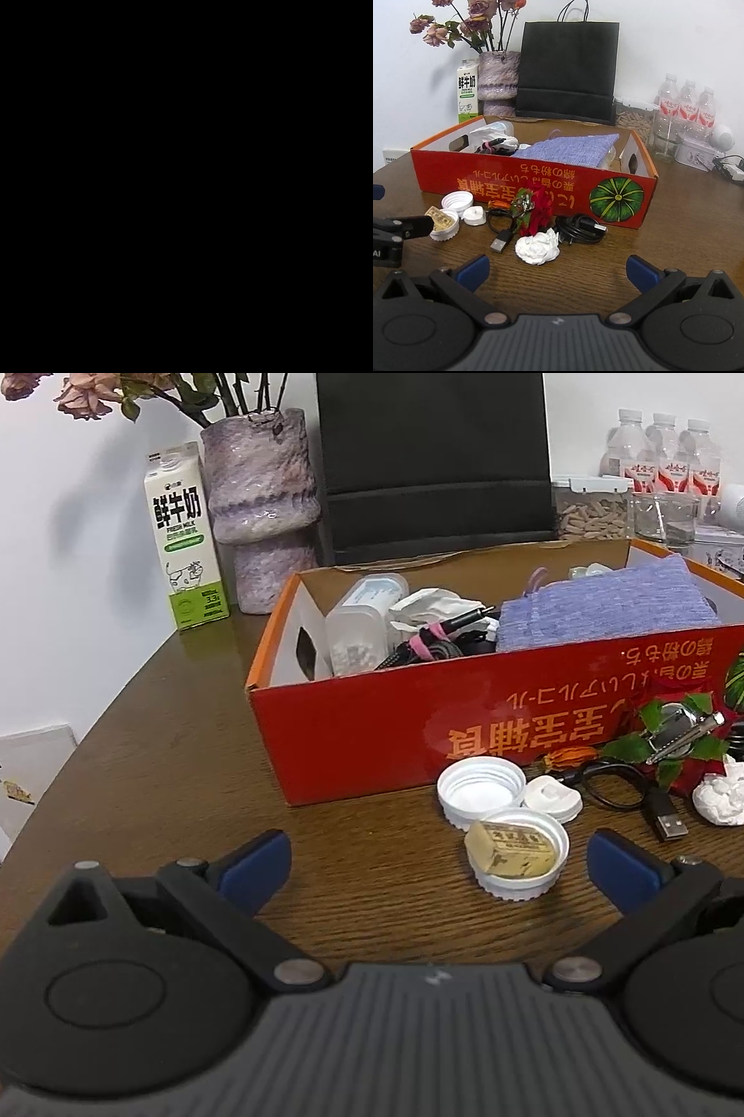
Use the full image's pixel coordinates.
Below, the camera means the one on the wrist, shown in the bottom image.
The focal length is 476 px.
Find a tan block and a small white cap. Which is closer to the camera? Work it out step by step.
Tan block: pixel (517, 854), depth ≈ 17.4 cm
Small white cap: pixel (553, 798), depth ≈ 21.6 cm
Depths: 17.4 < 21.6
Closer to the camera: tan block
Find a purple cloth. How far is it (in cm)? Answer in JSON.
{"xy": [610, 608], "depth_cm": 27.6}
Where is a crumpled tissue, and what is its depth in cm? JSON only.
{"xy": [727, 796], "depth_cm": 19.5}
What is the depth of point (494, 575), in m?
0.42
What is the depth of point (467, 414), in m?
0.45
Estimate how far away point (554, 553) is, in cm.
42.0
